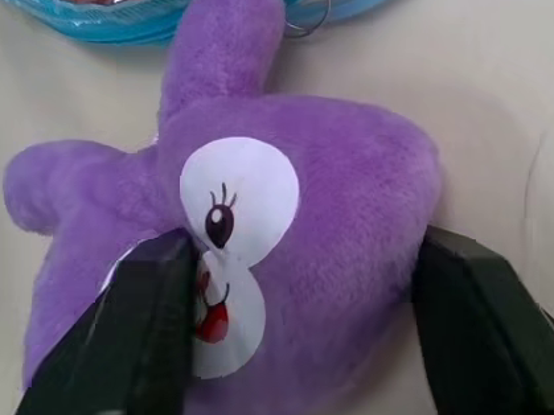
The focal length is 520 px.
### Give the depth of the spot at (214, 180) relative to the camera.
Roughly 3.6 in.

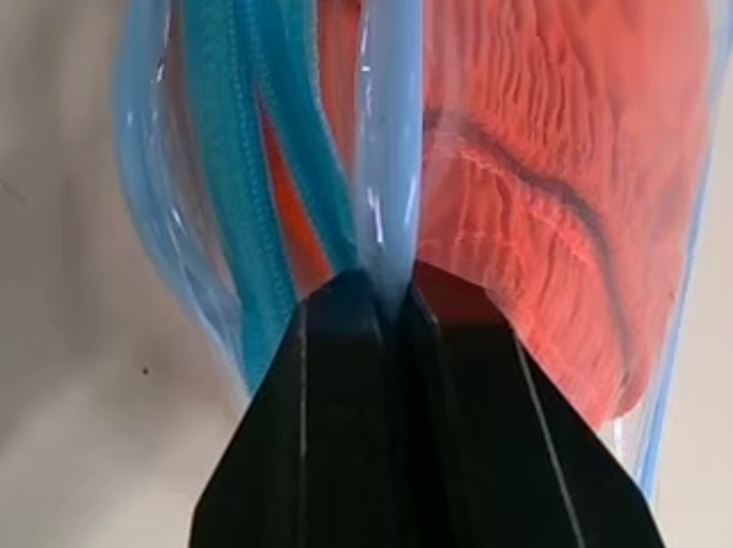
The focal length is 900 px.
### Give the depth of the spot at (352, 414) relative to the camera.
Roughly 2.7 in.

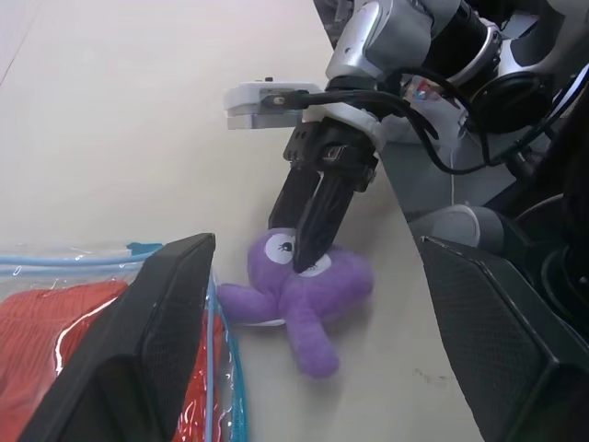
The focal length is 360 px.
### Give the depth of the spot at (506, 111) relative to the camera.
Roughly 12.9 in.

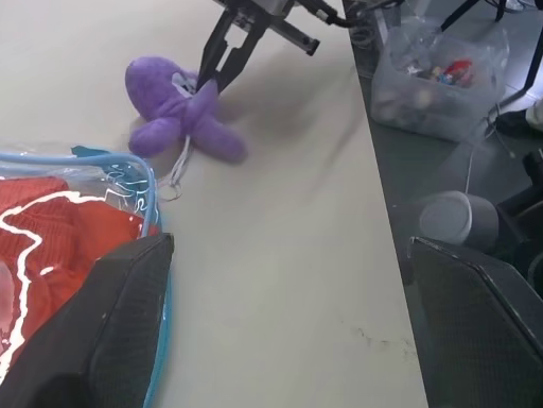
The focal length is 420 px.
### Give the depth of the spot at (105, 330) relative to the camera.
Roughly 2.4 in.

